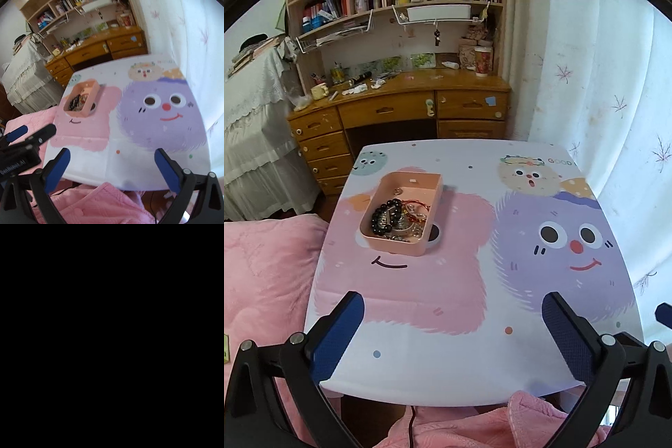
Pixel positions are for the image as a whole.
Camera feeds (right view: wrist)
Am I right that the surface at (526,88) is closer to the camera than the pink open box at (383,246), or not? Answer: no
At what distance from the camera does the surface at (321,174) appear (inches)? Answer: Looks like 46.5 inches.
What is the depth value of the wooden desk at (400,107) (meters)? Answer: Depth: 0.886 meters.
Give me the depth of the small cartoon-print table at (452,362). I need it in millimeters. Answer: Depth: 272 millimeters.
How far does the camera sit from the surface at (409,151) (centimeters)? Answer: Approximately 59.0 centimeters.
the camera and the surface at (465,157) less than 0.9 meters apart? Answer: yes
